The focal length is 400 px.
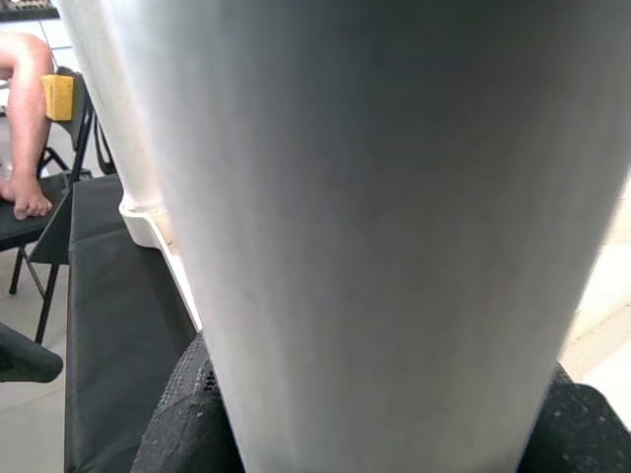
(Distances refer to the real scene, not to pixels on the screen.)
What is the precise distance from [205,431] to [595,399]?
0.206 ft

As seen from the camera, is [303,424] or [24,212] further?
[24,212]

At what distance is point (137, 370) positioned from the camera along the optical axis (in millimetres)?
254

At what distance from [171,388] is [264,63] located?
0.056m

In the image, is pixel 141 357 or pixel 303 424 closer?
pixel 303 424

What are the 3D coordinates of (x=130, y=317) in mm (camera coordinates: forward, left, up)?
(294, 135, -64)

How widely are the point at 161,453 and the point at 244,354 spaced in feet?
0.065

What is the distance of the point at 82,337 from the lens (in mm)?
284

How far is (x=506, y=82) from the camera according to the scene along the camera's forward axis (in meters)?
0.043

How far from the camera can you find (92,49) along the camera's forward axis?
0.285m

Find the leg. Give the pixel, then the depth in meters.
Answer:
(365, 227), 0.049 meters

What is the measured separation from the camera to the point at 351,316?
5.3 centimetres

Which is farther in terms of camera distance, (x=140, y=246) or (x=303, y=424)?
(x=140, y=246)

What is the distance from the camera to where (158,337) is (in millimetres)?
275

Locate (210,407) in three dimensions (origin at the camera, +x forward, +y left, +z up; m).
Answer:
(0.065, 0.017, -0.029)

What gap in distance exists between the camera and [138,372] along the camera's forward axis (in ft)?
0.826

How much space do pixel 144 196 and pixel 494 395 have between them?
0.346 m

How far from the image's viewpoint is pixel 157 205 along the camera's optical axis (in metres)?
0.355
